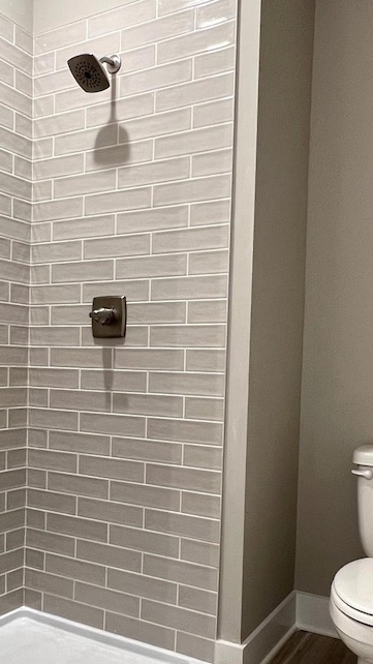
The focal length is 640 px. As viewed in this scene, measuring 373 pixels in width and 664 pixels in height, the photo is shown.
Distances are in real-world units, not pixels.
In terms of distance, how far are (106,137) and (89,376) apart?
86 cm

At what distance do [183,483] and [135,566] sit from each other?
374 millimetres

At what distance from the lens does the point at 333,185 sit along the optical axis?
2.48 m

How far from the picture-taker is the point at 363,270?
2.39 metres

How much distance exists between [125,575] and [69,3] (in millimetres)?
2109

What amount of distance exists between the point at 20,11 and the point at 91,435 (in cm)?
162

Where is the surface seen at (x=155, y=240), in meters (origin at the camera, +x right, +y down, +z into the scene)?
(-0.10, -0.31, 2.23)

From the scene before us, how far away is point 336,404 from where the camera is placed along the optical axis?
241 centimetres

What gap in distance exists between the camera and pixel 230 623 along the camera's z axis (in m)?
1.99

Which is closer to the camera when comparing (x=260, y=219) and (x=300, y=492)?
(x=260, y=219)

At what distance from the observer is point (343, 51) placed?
97.6 inches

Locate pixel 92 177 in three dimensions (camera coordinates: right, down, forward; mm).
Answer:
(-341, -555, 2406)

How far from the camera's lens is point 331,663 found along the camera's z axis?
2121 millimetres

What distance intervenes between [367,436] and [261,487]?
1.60 feet

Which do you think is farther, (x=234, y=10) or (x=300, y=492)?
(x=300, y=492)

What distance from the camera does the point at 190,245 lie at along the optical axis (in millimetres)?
2152

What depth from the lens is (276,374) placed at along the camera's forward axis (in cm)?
224

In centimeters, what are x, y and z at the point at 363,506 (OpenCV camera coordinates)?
(60, 60, 211)

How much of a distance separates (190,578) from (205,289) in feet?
3.18

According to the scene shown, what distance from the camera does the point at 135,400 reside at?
225 cm
